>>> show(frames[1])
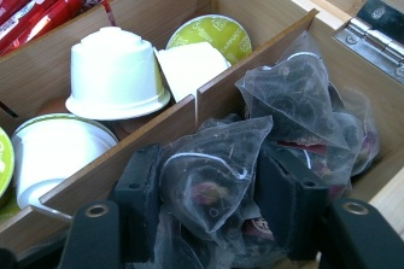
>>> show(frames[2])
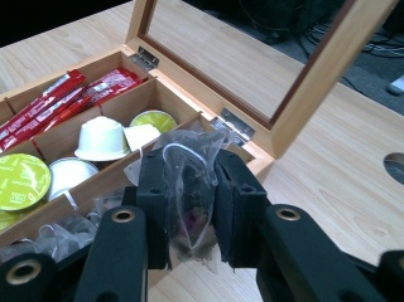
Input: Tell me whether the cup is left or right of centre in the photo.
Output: Left
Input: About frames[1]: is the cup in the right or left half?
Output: Left
